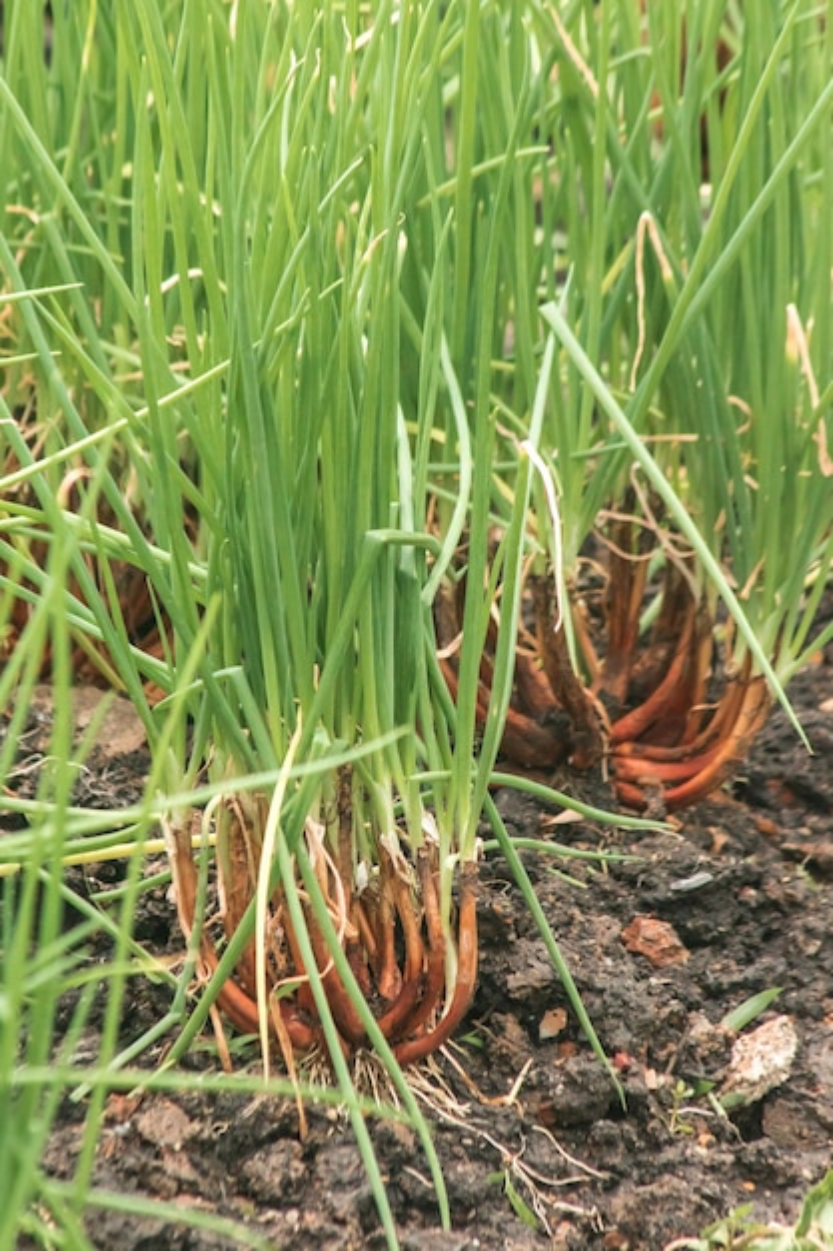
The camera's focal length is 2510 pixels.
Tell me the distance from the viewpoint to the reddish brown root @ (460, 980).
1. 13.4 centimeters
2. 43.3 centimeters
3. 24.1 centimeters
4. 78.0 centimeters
4
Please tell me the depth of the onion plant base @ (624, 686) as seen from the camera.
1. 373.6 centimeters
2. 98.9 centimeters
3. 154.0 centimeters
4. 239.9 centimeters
2
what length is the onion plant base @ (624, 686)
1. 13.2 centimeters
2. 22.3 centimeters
1
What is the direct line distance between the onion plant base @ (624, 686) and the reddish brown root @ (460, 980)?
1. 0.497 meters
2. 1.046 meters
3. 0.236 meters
3
